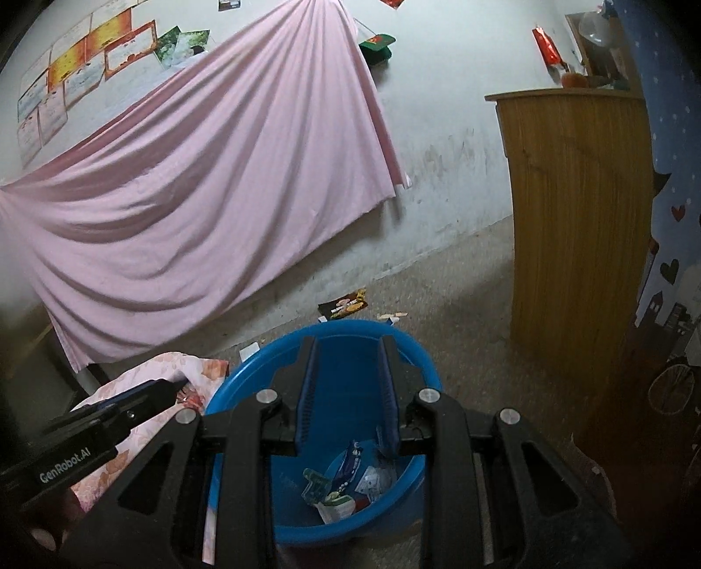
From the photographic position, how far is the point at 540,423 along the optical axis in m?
0.456

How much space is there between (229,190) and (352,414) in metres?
0.880

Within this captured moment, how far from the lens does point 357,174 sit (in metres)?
1.035

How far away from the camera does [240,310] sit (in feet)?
3.748

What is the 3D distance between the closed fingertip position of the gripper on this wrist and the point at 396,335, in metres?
0.175

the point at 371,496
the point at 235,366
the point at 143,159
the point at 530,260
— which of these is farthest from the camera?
the point at 235,366

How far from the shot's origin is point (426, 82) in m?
1.038

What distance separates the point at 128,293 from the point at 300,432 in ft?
3.776

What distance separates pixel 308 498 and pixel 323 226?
36.64 inches

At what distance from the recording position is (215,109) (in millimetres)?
785

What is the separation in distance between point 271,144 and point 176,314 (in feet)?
2.536

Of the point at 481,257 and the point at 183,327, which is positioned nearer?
the point at 183,327

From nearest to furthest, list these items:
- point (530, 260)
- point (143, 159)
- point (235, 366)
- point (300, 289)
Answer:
point (530, 260) → point (143, 159) → point (235, 366) → point (300, 289)

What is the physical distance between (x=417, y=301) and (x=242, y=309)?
76.2 cm

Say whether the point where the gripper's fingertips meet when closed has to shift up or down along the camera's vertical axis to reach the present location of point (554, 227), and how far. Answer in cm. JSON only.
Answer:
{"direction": "up", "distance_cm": 14.5}

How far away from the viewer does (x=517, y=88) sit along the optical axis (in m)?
1.199

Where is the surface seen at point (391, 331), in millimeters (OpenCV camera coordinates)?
(53, 60, 300)

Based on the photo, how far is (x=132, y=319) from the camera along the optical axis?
0.856m

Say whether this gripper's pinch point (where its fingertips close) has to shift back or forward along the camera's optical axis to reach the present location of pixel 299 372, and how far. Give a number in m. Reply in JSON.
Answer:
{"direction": "back", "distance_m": 0.036}

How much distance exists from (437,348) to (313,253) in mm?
655

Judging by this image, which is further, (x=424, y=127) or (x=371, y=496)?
(x=424, y=127)

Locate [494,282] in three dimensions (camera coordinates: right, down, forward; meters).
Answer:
(0.638, 0.015, 1.028)

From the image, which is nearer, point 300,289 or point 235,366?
point 235,366

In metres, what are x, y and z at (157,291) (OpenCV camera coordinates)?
(-0.750, 0.051, 0.884)

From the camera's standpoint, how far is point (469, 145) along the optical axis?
1.236m

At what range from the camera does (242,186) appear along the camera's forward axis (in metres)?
0.926

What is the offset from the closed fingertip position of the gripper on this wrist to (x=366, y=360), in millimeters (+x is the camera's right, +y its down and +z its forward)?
(25, 71, 210)
